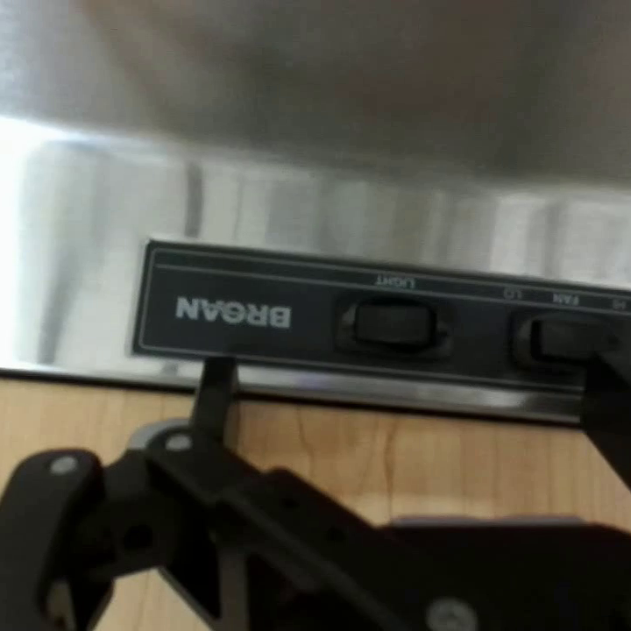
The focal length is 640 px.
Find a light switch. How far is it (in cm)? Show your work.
Position in the image: (396, 326)
Endpoints: (353, 326), (436, 326)
Span in the image = 436 - 353 = 83 px
Real span ~ 2.1 cm
Distance = focal length * real span / span in the image = 640 * 2.1 / 83 = 16.2 cm
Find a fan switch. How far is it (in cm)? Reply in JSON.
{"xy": [560, 336], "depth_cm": 16.7}
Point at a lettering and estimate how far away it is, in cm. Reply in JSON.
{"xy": [232, 312], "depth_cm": 16.5}
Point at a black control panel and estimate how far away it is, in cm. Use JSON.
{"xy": [478, 315], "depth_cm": 17.0}
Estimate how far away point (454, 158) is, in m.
0.172
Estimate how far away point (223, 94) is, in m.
0.158
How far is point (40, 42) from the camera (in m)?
0.149
